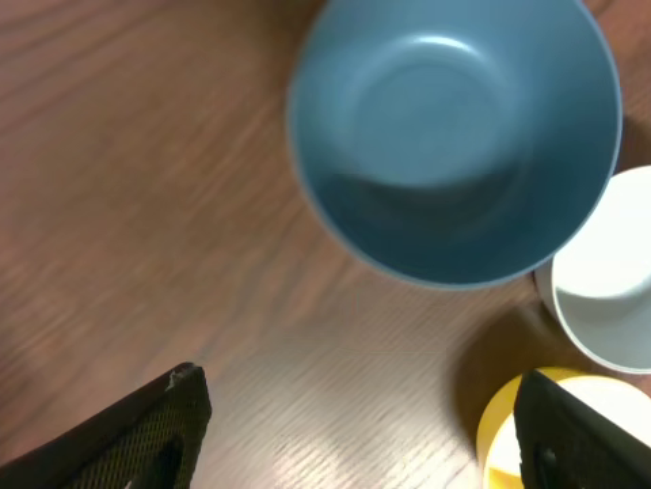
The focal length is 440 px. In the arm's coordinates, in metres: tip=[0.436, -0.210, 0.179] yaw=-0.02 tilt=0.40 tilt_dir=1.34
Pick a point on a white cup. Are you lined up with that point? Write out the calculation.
White cup: pixel (644, 283)
Going straight down, the gripper lands at: (331, 285)
Gap right in the image ≈ 0.215 m
Gap up in the image ≈ -0.001 m
Image right, in the arm's axes = (cos(yaw), sin(yaw)) = (cos(-0.02), sin(-0.02)) = (1.000, -0.020)
Image up, in the arm's axes = (-sin(yaw), cos(yaw)) = (0.020, 1.000)
Move = gap right × image right + gap up × image up = 0.215 × (1.000, -0.020) + (-0.001) × (0.020, 1.000) = (0.215, -0.005) m
Goal = tip + move = (0.436, -0.210) + (0.215, -0.005) = (0.651, -0.215) m
Distance to move = √(0.215² + (-0.005)²) = 0.215 m
Lined up (within 0.02 m)? 0.215 ≥ 0.02, so no
